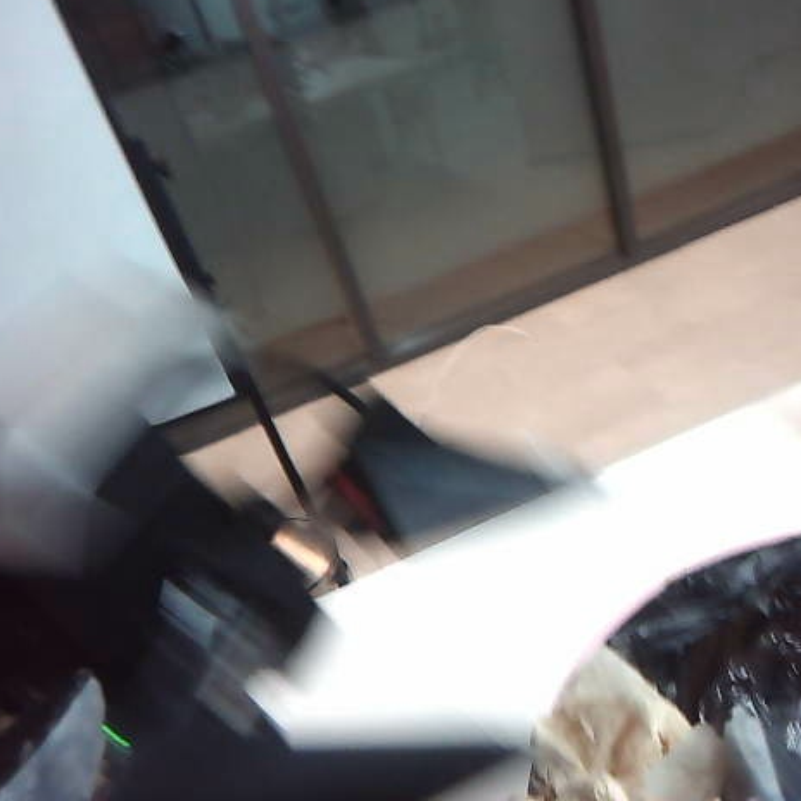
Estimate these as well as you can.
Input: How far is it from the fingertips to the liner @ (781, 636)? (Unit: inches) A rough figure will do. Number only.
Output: 11
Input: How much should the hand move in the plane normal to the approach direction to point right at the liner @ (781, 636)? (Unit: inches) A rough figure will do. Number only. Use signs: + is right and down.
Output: 5, 7
